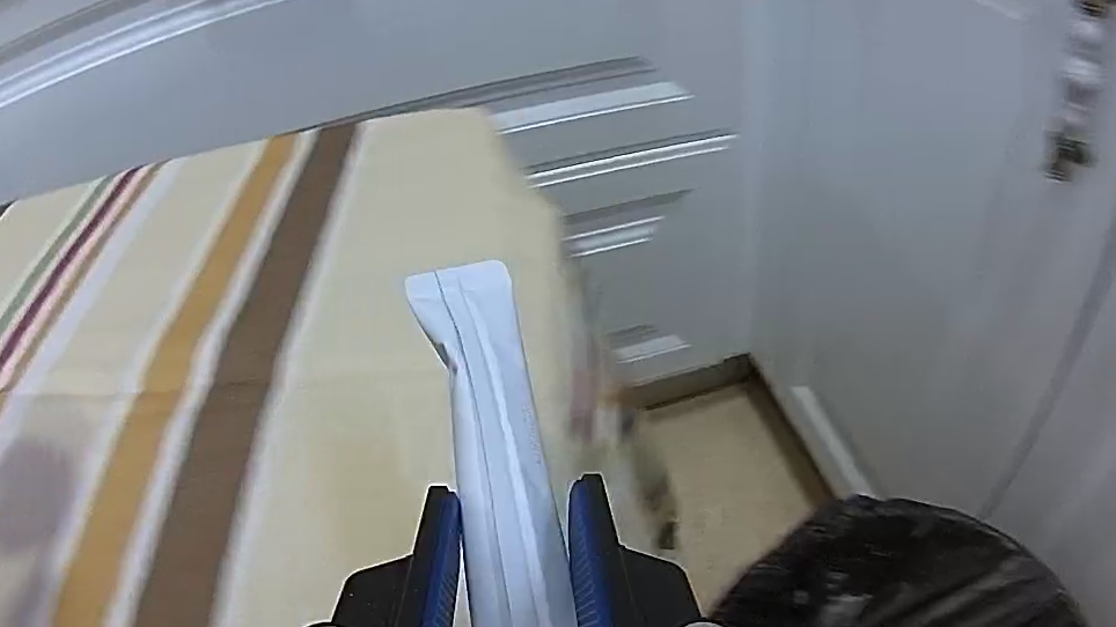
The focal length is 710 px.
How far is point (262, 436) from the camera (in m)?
0.21
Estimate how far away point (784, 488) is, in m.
0.82
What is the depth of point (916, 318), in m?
0.50
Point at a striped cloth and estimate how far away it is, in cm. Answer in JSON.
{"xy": [203, 419], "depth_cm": 22.5}
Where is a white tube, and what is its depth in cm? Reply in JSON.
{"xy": [518, 585], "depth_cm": 11.1}
